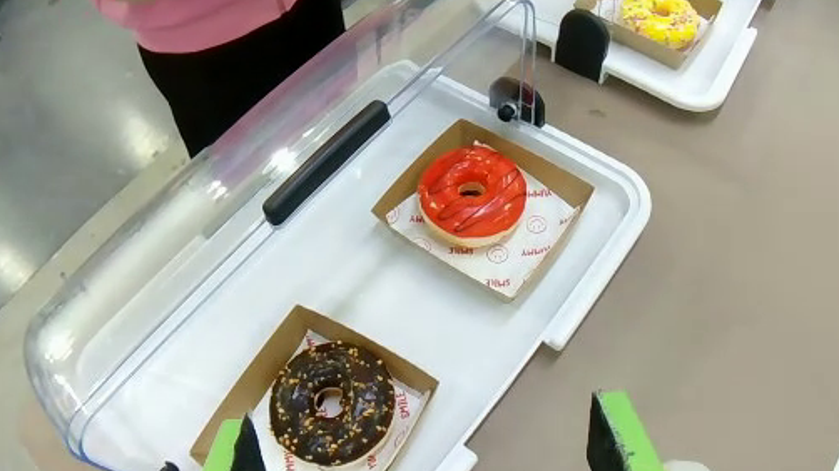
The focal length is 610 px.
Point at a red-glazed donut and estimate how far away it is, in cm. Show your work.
Pixel: (470, 191)
Opposite edges: (418, 196), (525, 196)
Span in pixels = 525 − 418 = 107 px
Actual span ≈ 8.9 cm
Depth = focal length × actual span ÷ span in pixels = 610 × 8.9 ÷ 107 = 50.7 cm
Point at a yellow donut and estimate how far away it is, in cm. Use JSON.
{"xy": [661, 15], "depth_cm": 61.2}
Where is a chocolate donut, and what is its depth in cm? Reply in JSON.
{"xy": [318, 438], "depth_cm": 40.4}
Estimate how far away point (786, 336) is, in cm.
44.0
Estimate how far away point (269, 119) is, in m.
0.37
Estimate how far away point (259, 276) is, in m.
0.51
